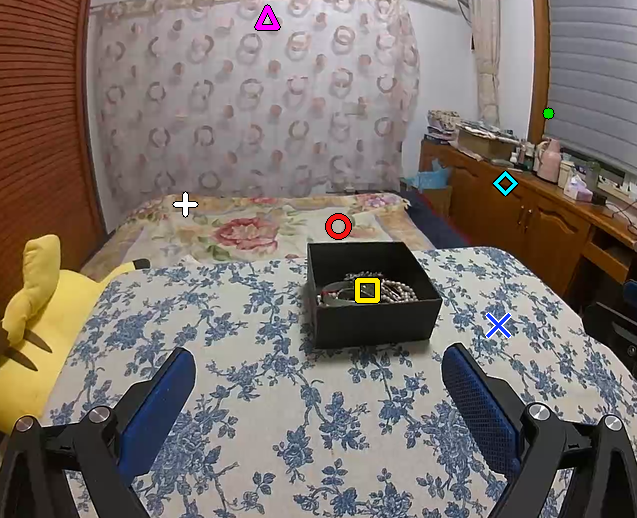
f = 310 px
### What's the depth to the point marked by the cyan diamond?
1.43 m.

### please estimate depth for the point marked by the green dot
1.42 m.

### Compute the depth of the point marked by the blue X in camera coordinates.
0.34 m.

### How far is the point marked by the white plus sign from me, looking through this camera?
1.32 m.

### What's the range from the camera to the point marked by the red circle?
1.25 m.

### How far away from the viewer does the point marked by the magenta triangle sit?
1.55 m.

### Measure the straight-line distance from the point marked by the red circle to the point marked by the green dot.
1.64 m.

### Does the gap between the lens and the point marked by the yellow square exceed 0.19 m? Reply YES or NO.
YES.

